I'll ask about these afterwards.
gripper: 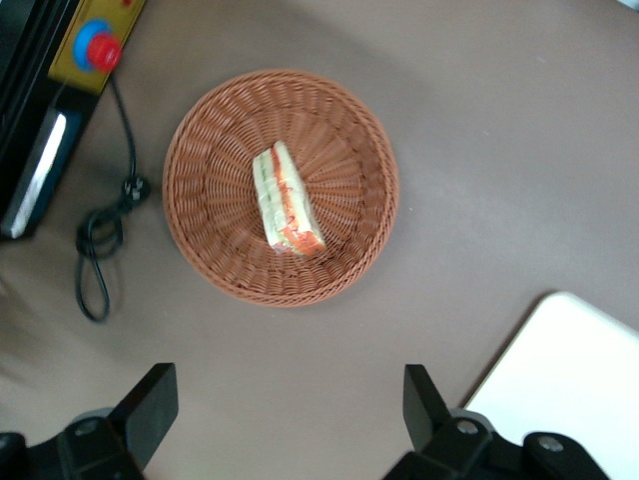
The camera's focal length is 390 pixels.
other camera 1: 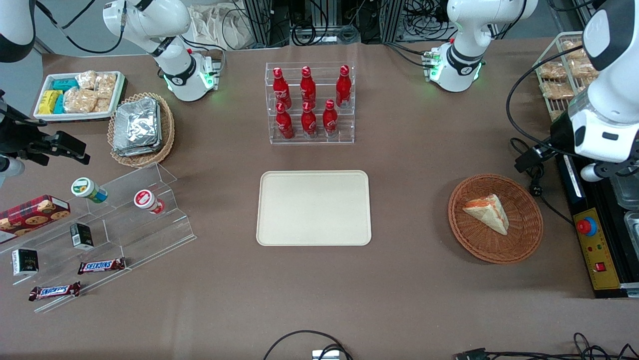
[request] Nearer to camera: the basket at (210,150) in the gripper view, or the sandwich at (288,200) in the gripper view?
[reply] sandwich
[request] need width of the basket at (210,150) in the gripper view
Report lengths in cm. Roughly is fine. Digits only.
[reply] 29
